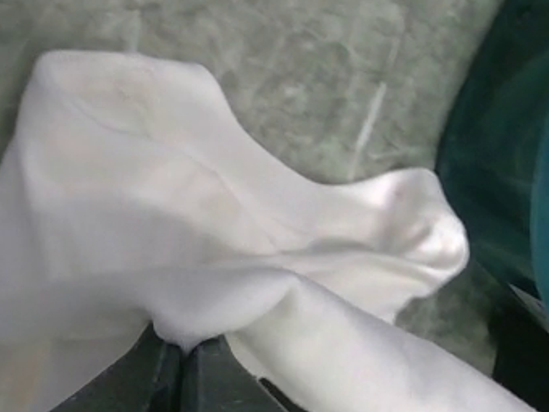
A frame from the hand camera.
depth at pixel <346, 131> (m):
0.285
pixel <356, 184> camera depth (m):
0.296
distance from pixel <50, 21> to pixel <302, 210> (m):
0.128
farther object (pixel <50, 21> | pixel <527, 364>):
pixel <527, 364>
